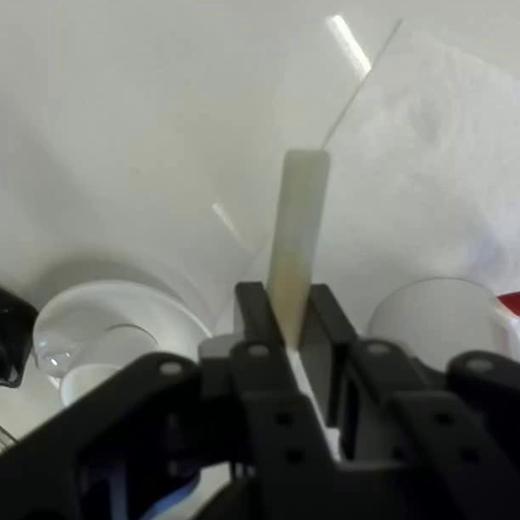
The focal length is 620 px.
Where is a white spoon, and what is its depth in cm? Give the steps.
Position in the image: (302, 216)
Endpoints: (272, 245), (315, 251)
Size in pixels = √((315 - 272)² + (251 - 245)²) = 43 px
True size ≈ 1.1 cm
Depth = focal length · true size / size in pixels = 620 · 1.1 / 43 = 15.9 cm
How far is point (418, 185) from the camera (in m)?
0.307
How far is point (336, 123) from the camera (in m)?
0.299
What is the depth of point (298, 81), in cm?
29.2
